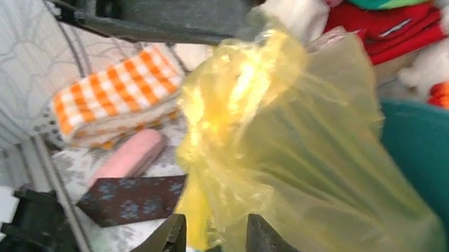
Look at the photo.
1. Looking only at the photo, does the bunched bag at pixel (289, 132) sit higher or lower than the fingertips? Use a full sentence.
The bunched bag at pixel (289, 132) is higher in the photo.
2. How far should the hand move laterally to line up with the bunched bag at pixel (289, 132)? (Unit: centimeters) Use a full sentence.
The left/right gap between the gripper fingers and the bunched bag at pixel (289, 132) measures 3.4 cm to the right.
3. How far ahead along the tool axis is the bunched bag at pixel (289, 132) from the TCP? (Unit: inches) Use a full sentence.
Along the gripper's pointing direction, the bunched bag at pixel (289, 132) lies ahead of the fingertips by 1.6 in.
